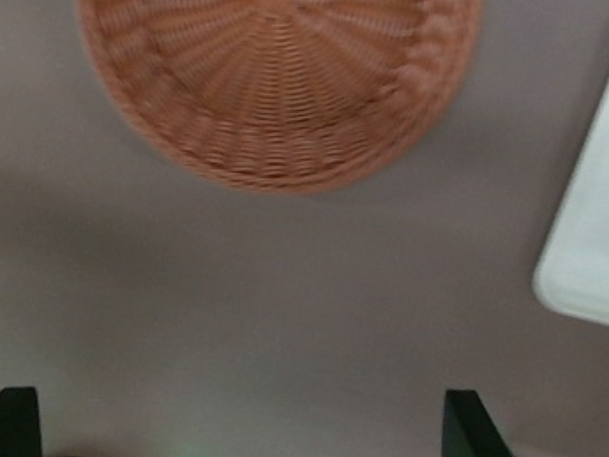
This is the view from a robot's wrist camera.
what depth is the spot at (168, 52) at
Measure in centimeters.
Approximately 54.1 cm.
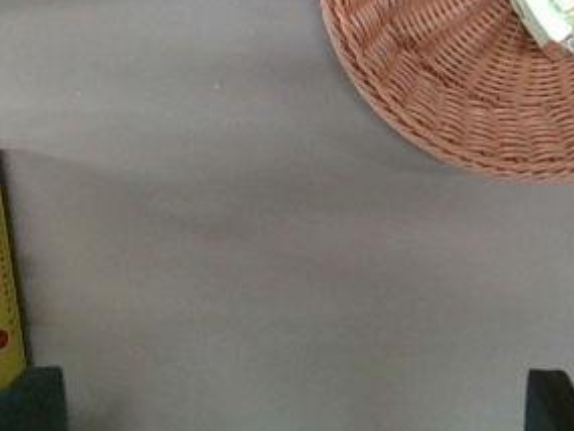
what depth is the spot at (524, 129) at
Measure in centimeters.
Approximately 53.0 cm.
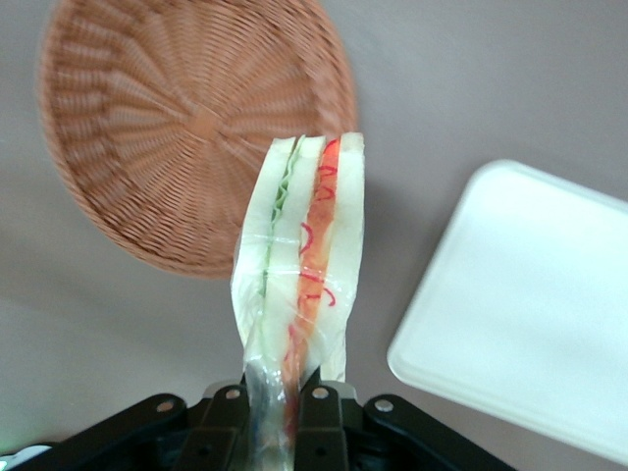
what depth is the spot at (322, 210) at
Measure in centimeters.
Approximately 15.9 cm.
